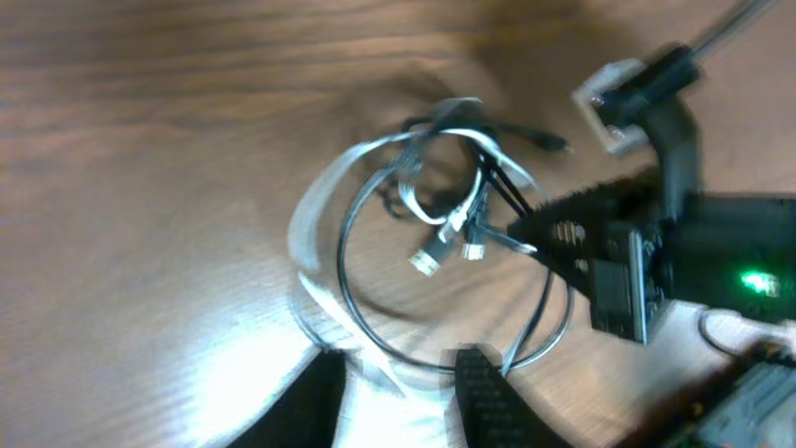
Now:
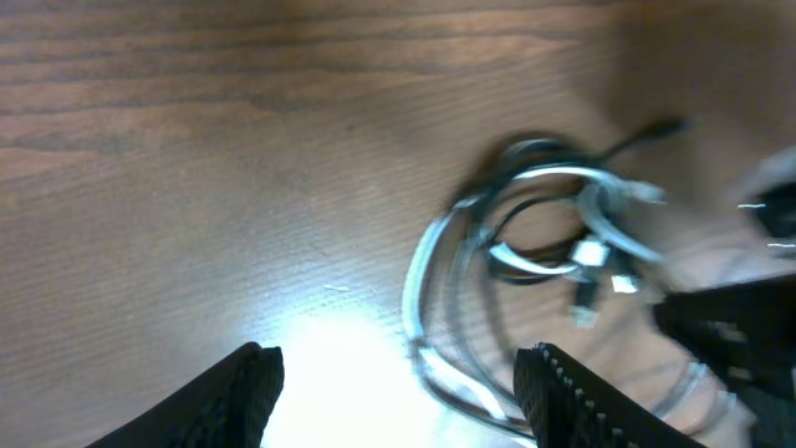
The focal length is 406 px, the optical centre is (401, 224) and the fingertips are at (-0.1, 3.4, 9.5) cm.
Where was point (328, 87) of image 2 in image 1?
[242, 107]
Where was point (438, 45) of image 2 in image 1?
[338, 68]
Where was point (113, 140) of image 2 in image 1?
[35, 162]
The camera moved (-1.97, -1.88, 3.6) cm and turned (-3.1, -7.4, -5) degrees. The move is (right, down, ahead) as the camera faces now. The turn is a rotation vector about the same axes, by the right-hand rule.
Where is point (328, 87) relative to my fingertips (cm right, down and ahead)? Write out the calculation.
Match in image 1: (242, 107)
Lens distortion: small, but there's too little parallax to triangulate reliably
Depth: about 22.5 cm
Right of the camera = (x - centre x) * depth / focal length = (328 - 401) * 22.5 / 406 = -4.0 cm
Down from the camera = (y - centre y) * depth / focal length = (87 - 224) * 22.5 / 406 = -7.6 cm
From the fingertips = (right, down, depth) - fingertips = (-4.0, -7.6, 22.5) - (-0.1, 3.4, 9.5) = (-3.9, -11.0, 13.0) cm
Between the fingers? no
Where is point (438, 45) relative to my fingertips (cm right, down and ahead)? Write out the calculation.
Match in image 1: (338, 68)
Lens distortion: small
With the camera's turn undone = (338, 68) rotated by (3.1, 7.4, 5) degrees = (405, 41)
Disparity in x = 405 - 438 = -33 px
Pixels from centre = 405 - 401 = 4 px
Depth = (focal length * move right - pixels from centre * move ahead) / disparity = (406 * (-1.97) - 4 * 3.6) / (-33) = (-799.82 - 14.4) / (-33) = -814.22 / (-33) = 24.7 cm
Right of the camera = (x - centre x) * depth / focal length = (438 - 401) * 24.7 / 406 = 2.3 cm
Down from the camera = (y - centre y) * depth / focal length = (45 - 224) * 24.7 / 406 = -10.9 cm
From the fingertips = (right, down, depth) - fingertips = (2.3, -10.9, 24.7) - (-0.1, 3.4, 9.5) = (2.4, -14.3, 15.2) cm
Between the fingers? no
